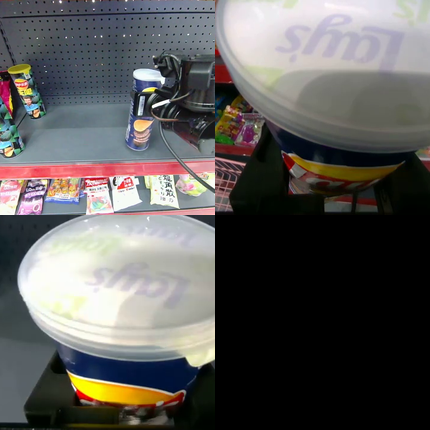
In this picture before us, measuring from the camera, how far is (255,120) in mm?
760

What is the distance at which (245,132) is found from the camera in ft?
2.44

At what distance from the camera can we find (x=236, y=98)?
0.84 metres

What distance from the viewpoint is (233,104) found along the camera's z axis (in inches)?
32.20

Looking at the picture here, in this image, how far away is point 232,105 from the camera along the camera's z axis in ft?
2.67

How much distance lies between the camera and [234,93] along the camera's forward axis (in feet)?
2.84
